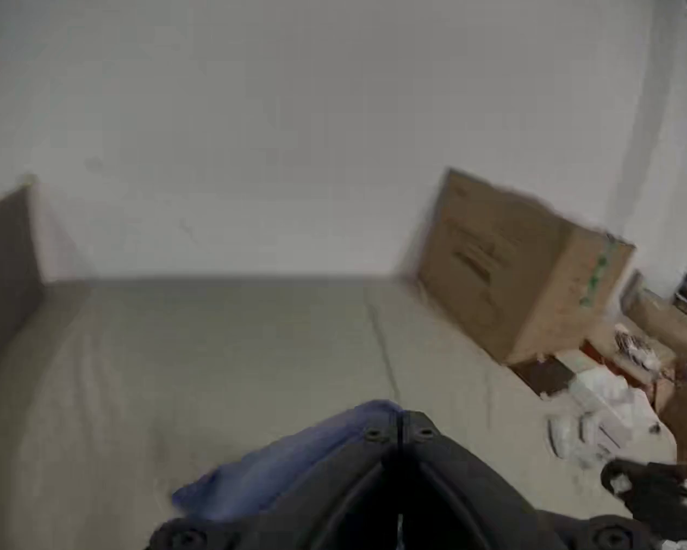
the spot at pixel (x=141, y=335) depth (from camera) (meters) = 0.716
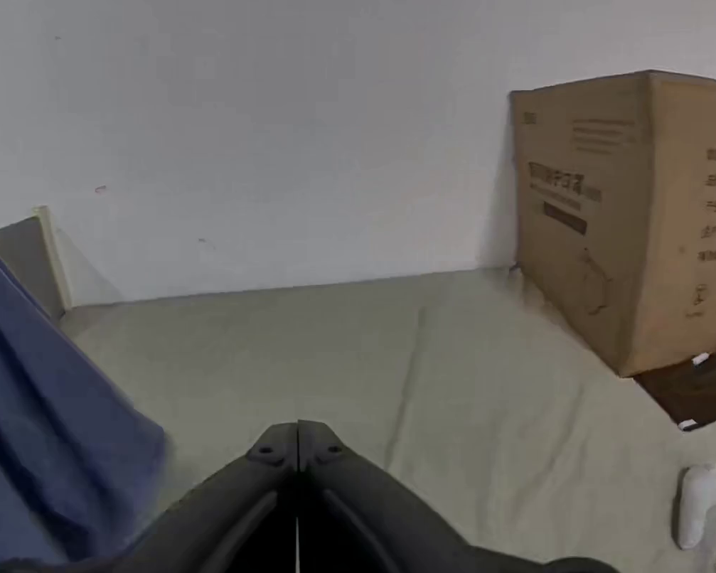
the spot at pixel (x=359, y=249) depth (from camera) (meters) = 1.157
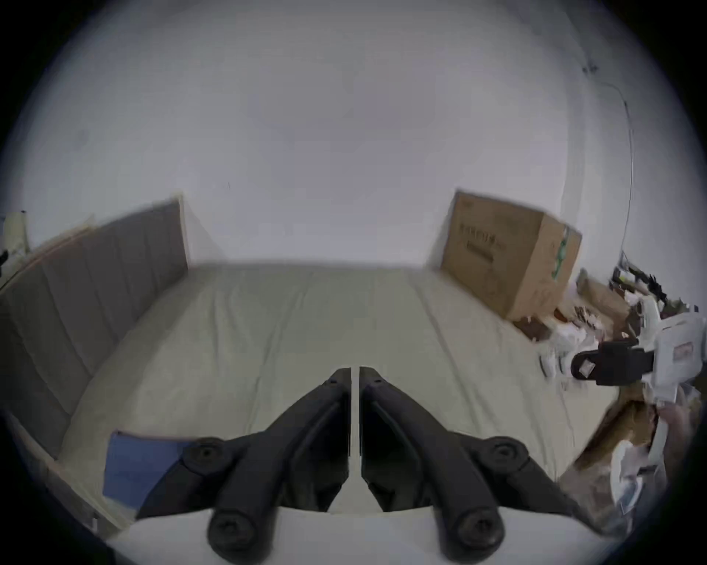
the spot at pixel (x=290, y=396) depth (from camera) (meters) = 0.477
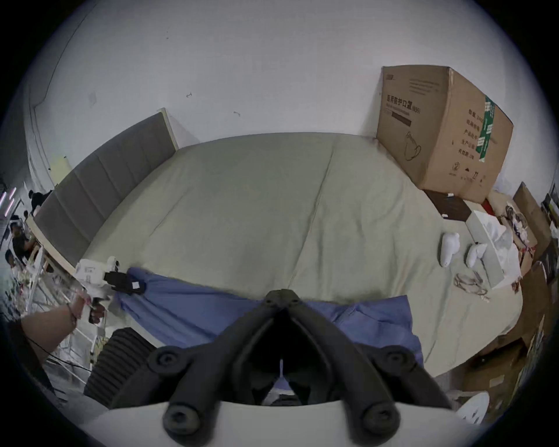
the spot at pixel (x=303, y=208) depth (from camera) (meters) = 0.453
